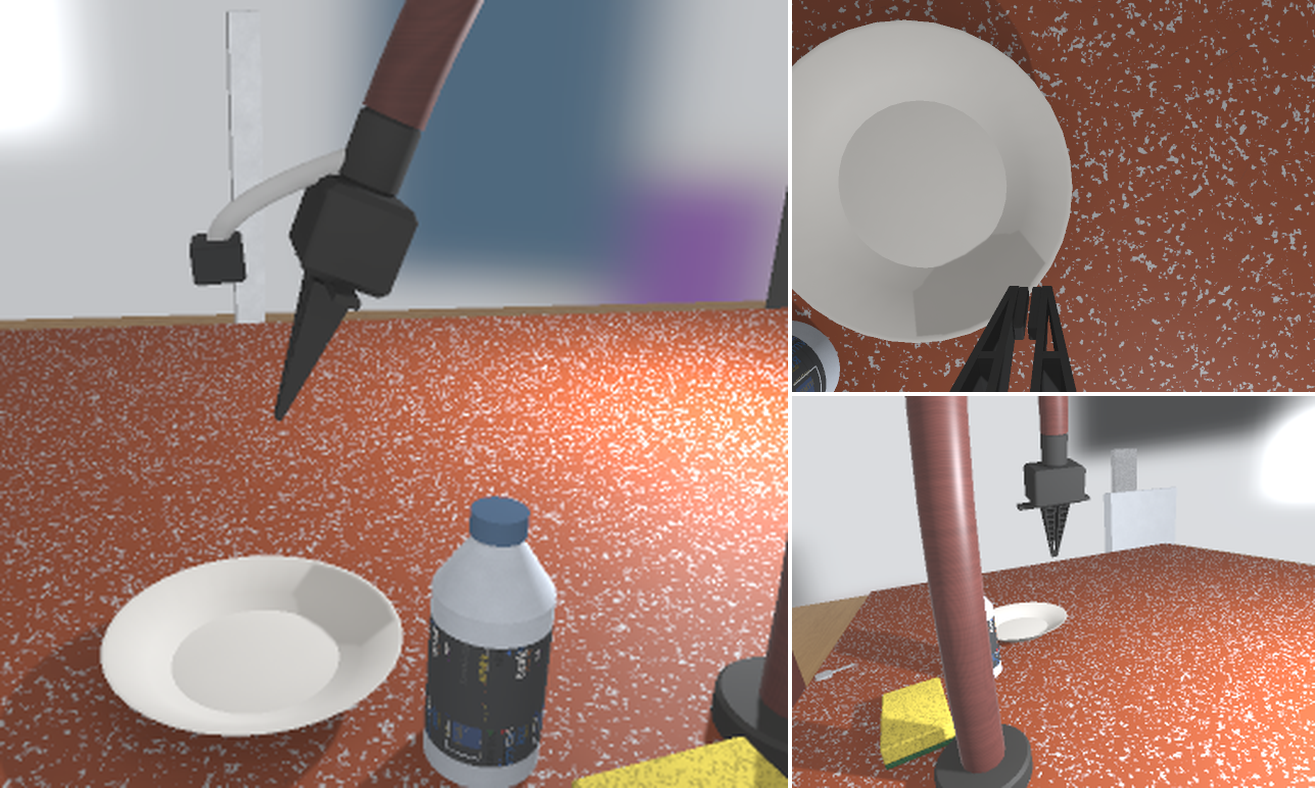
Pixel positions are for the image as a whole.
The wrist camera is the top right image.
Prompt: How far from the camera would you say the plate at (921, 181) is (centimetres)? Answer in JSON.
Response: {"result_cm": 22.7}

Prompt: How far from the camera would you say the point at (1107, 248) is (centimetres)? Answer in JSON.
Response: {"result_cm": 23.6}

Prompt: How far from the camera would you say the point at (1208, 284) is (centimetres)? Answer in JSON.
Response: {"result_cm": 23.9}

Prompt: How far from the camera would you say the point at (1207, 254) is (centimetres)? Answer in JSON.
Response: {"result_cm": 23.8}

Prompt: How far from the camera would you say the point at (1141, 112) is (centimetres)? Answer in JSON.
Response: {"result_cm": 22.9}

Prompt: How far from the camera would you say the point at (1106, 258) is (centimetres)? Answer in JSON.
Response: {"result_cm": 23.7}

